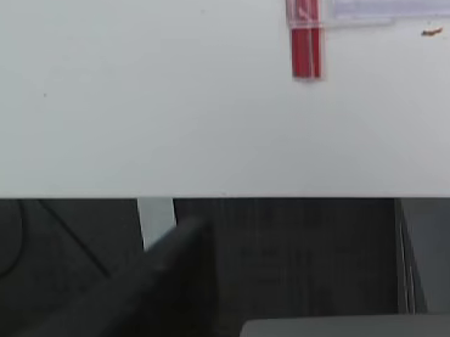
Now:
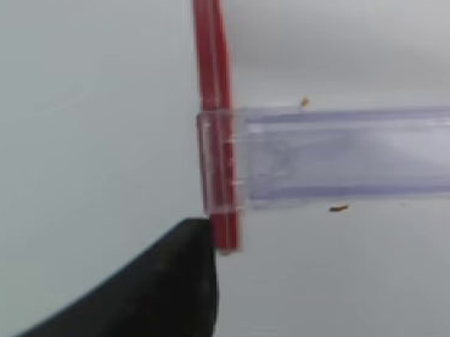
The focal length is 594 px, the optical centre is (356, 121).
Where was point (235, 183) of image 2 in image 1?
out of view
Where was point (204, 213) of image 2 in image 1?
[286, 28]
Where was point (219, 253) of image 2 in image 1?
[300, 81]
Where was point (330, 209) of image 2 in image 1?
[422, 33]
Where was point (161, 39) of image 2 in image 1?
out of view
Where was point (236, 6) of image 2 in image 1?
out of view
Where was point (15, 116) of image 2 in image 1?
out of view
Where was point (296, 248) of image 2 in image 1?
[381, 77]
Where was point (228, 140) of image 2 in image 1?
out of view
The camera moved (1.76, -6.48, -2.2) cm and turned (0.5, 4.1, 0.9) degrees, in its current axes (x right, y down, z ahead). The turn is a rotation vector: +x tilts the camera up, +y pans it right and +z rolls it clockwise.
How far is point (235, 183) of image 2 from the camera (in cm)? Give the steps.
Match in image 1: out of view, so can't triangulate
Estimated depth: about 22.7 cm
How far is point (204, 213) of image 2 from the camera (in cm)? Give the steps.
Match in image 1: (286, 28)
Lens distortion: small
Corrected for the turn = (286, 28) rotated by (-0.5, -4.1, -0.9) degrees = (241, 34)
Parallax in y = 34 - 213 = -179 px
Pixels from centre = 34 - 121 = -87 px
Depth = (focal length * move down - pixels from centre * move ahead) / parallax = (594 * (-6.48) - (-87) * (-2.2)) / (-179) = (-3849.12 - 191.4) / (-179) = -4040.52 / (-179) = 22.6 cm
